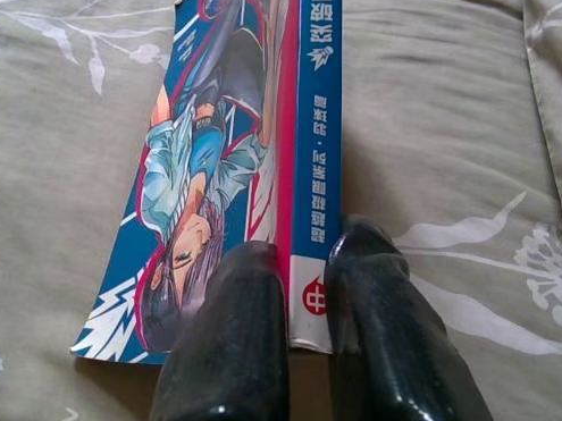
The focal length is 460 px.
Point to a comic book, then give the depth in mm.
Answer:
(223,151), 175 mm

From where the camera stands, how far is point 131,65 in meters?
0.251

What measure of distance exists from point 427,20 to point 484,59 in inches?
1.68

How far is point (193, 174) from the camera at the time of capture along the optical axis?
0.187 m

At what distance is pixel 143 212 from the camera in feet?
0.670

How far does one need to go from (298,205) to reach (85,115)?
18.4 centimetres

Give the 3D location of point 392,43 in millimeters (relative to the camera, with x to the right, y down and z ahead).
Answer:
(66, -100, 278)

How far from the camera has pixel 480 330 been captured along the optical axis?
0.208 metres

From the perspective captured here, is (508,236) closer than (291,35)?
No

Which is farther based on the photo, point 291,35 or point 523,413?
point 523,413

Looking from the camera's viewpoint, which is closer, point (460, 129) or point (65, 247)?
point (65, 247)

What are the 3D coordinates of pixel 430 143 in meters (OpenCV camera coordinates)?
(0.080, -0.036, 0.247)

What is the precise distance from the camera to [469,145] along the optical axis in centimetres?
25.0

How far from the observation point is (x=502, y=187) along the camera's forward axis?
0.240 meters

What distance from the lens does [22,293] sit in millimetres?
193

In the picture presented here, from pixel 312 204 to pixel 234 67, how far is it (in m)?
0.120

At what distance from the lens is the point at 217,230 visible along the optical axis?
157 millimetres

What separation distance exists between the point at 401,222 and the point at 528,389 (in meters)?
0.092
